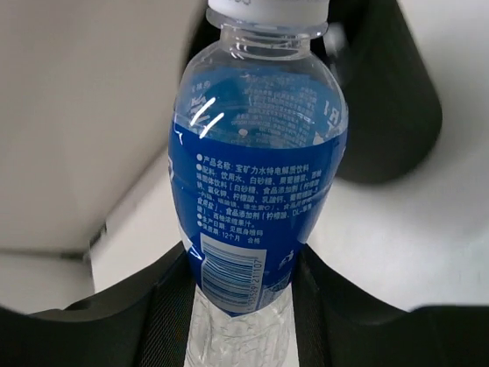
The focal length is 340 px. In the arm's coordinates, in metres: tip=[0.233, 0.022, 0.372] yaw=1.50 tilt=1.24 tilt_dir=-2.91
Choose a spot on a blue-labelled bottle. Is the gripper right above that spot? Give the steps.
Blue-labelled bottle: pixel (258, 135)
Where the gripper would land: (447, 274)
Gap right in the picture ≈ 0.048 m (measured parallel to the ground, though from here the point appears left of the landing spot)
Gap up in the picture ≈ 0.019 m
Picture right, in the arm's axes = (cos(yaw), sin(yaw)) = (cos(1.50), sin(1.50)) = (0.071, 0.997)
Picture up, in the arm's axes = (-sin(yaw), cos(yaw)) = (-0.997, 0.071)
Move = gap right · picture right + gap up · picture up = 0.048 · (0.071, 0.997) + 0.019 · (-0.997, 0.071) = (-0.016, 0.049) m
Goal = tip + move = (0.233, 0.022) + (-0.016, 0.049) = (0.217, 0.071) m
Length of the move = √((-0.016)² + 0.049²) = 0.052 m
Lined up (within 0.02 m)? 0.052 ≥ 0.02, so no
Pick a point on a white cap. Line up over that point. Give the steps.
White cap: pixel (287, 8)
Where the gripper would land: (447, 274)
Gap right in the picture ≈ 0.060 m (measured parallel to the ground, though from here the point appears left of the landing spot)
Gap up in the picture ≈ 0.049 m
Picture right, in the arm's axes = (cos(yaw), sin(yaw)) = (cos(1.50), sin(1.50)) = (0.071, 0.997)
Picture up, in the arm's axes = (-sin(yaw), cos(yaw)) = (-0.997, 0.071)
Move = gap right · picture right + gap up · picture up = 0.060 · (0.071, 0.997) + 0.049 · (-0.997, 0.071) = (-0.045, 0.063) m
Goal = tip + move = (0.233, 0.022) + (-0.045, 0.063) = (0.188, 0.085) m
Length of the move = √((-0.045)² + 0.063²) = 0.077 m
Lined up to begin with (within 0.02 m)? 0.077 ≥ 0.02, so no
